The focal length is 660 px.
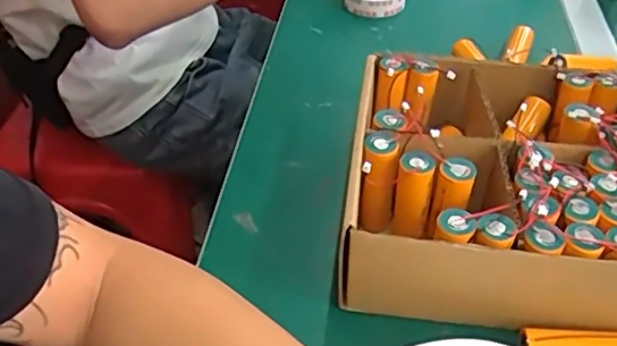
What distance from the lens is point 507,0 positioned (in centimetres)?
78.8

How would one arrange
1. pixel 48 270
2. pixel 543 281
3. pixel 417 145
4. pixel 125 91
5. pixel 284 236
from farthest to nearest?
pixel 125 91
pixel 284 236
pixel 417 145
pixel 543 281
pixel 48 270

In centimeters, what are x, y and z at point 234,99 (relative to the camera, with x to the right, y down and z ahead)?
(-10.3, -10.3, 92.7)

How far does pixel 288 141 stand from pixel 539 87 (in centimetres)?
19.4

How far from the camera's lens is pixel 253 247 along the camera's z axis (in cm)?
44.7

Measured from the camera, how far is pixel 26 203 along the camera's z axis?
312 mm

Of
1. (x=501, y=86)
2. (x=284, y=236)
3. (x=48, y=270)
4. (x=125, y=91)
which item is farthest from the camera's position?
(x=125, y=91)

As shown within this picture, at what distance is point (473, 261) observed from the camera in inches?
14.07

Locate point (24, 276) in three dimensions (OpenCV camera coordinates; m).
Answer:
(-0.127, 0.046, 0.305)

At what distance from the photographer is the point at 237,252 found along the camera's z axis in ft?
1.462

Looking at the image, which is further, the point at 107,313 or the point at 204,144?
the point at 204,144

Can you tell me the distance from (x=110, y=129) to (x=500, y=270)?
666 millimetres

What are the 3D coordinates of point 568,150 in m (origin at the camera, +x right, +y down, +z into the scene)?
(0.164, -0.014, 0.413)

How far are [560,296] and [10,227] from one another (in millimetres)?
281

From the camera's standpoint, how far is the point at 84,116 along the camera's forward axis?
2.944ft

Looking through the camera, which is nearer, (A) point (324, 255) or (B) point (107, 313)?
(B) point (107, 313)

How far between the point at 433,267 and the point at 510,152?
94 millimetres

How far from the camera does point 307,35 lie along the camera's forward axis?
65.6 cm

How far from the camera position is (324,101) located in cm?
56.5

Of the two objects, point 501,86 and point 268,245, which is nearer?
point 268,245

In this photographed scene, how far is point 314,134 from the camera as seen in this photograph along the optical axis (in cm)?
53.1

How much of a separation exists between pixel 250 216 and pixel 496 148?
6.79 inches

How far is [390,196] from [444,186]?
3.4 cm
